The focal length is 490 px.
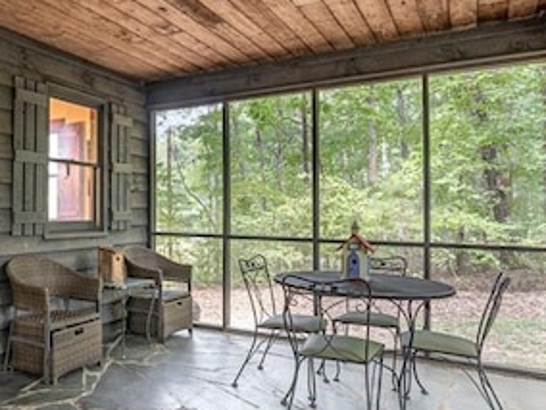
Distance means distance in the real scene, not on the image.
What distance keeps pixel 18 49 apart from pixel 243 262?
2.47m

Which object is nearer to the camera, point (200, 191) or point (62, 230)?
point (62, 230)

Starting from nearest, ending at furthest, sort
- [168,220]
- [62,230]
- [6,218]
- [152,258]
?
[6,218] < [62,230] < [152,258] < [168,220]

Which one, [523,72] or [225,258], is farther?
[523,72]

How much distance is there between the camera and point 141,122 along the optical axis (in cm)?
519

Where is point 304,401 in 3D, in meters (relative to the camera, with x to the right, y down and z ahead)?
(0.16, 1.26, 3.34)

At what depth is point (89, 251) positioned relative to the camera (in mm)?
4371

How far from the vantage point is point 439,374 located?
164 inches

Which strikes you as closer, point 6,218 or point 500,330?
point 6,218

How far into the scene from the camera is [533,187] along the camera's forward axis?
665 centimetres

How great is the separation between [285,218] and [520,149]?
9.35 feet

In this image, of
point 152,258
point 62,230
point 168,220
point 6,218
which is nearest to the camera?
point 6,218

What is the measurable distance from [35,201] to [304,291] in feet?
7.33

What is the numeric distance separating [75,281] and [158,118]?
2301 mm

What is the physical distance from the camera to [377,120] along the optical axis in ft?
23.4

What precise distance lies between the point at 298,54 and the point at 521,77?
346 centimetres

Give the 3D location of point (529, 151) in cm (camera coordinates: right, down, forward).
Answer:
(286, -64, 674)

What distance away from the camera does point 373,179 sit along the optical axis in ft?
23.1

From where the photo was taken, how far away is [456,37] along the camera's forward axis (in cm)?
440

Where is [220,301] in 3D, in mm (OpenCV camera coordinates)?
(-690, 1151, 5947)

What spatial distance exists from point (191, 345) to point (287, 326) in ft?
5.04

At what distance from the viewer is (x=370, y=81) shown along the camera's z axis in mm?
4681

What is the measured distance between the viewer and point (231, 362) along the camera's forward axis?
4.00 metres
